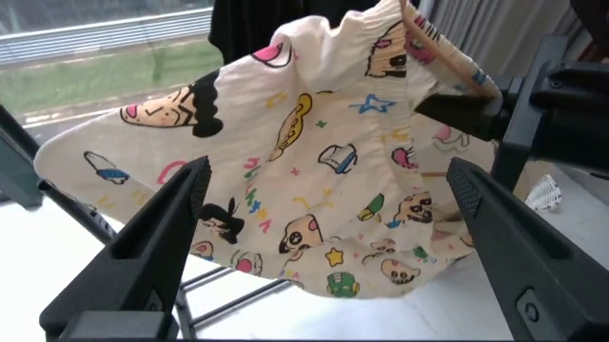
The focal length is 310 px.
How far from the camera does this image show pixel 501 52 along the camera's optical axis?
4.732ft

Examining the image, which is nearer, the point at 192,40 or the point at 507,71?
the point at 192,40

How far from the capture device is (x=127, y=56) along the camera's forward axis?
1.110 meters

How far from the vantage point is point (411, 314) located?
110.1 centimetres

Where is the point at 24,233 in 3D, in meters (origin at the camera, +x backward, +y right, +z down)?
(-1.241, -1.108, 0.242)

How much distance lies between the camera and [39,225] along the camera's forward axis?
127.0 cm

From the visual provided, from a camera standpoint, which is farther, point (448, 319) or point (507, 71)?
point (507, 71)

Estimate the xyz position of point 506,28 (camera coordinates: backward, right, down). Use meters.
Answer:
(-1.326, 0.910, -0.638)

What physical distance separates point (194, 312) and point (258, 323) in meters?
0.228

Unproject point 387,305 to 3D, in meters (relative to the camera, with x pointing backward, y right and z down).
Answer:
(-1.108, 0.321, 0.478)

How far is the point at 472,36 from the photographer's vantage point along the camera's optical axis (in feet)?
4.161

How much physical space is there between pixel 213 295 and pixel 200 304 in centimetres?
5.2

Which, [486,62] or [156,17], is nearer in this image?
[156,17]

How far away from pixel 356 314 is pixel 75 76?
131.1 centimetres

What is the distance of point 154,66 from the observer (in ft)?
3.860

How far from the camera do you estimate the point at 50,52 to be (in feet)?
3.320

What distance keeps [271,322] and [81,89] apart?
109.6 cm

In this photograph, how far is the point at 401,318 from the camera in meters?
1.091

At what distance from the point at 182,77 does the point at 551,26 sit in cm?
167.3

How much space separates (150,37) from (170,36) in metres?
0.067

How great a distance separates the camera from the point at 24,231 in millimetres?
1248
